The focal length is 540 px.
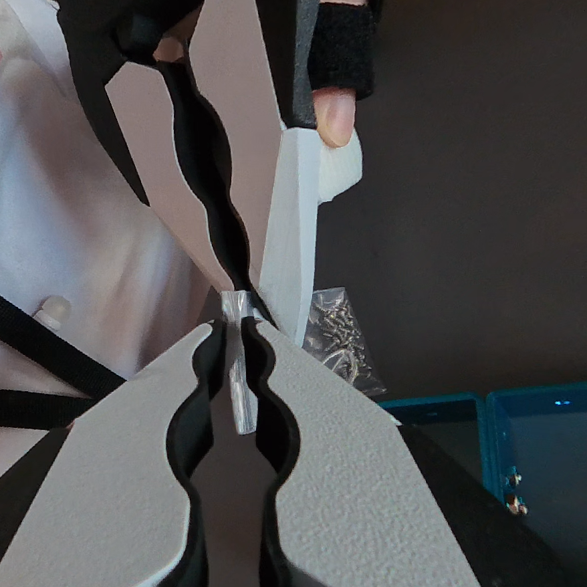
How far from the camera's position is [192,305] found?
29.0 cm

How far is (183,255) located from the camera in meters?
0.30

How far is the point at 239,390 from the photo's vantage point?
0.15 meters

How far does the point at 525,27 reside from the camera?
21.7 cm

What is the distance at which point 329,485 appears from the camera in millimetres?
81

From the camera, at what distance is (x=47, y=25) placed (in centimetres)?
30.4

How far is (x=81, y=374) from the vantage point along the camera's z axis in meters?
0.23

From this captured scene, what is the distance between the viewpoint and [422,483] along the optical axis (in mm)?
83

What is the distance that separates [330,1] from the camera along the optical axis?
185mm
